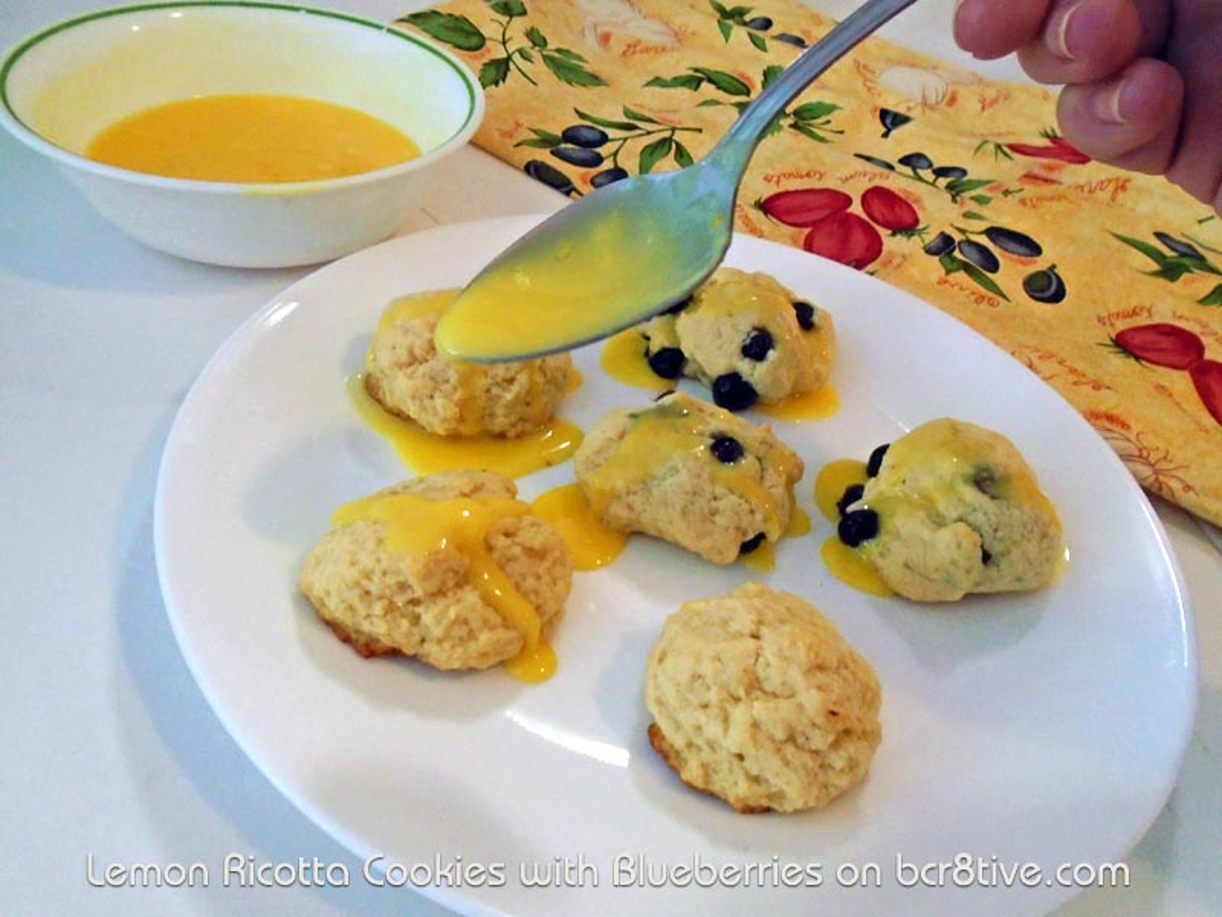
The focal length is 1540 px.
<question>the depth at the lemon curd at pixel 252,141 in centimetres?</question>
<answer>The camera is 49.4 cm from the lemon curd at pixel 252,141.</answer>
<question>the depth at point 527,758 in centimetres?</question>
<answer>The camera is 34.5 cm from point 527,758.</answer>
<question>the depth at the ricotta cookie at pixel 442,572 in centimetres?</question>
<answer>The camera is 36.0 cm from the ricotta cookie at pixel 442,572.</answer>
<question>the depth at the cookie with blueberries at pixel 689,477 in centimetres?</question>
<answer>The camera is 40.2 cm from the cookie with blueberries at pixel 689,477.</answer>
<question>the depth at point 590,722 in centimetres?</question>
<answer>The camera is 35.6 cm from point 590,722.</answer>
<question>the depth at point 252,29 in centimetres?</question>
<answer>The camera is 51.8 cm from point 252,29.</answer>
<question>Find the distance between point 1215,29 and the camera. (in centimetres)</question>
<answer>Around 42.0 cm.</answer>
